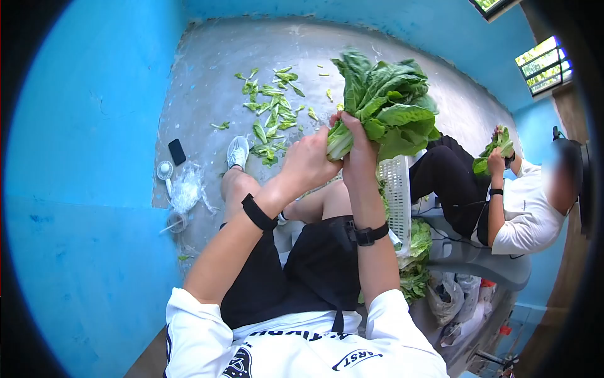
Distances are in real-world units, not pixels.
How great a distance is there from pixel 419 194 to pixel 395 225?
0.285 metres

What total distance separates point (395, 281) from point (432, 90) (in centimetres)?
203.2

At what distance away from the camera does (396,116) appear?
0.238 m

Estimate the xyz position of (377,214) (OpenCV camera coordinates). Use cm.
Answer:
(13.7, 4.3, 31.9)

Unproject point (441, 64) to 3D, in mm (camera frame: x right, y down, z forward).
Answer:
(1828, -1618, 1564)

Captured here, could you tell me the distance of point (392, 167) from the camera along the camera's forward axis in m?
0.909

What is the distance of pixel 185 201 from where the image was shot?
2.592 ft

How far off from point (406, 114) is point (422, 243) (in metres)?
0.771

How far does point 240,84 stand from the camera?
996 millimetres

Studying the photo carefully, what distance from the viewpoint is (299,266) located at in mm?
481

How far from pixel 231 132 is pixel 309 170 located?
2.651 ft

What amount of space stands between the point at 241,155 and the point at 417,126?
2.532 ft

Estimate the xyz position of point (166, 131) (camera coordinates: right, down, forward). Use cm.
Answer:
(-75.7, -33.3, 87.2)

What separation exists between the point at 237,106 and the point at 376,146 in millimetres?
923

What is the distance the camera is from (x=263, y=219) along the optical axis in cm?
29.2

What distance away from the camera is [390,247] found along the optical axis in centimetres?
32.3

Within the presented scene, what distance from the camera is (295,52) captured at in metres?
1.078

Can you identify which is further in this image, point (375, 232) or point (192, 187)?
point (192, 187)

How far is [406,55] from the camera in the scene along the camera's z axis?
1.376 meters

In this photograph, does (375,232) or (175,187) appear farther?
(175,187)
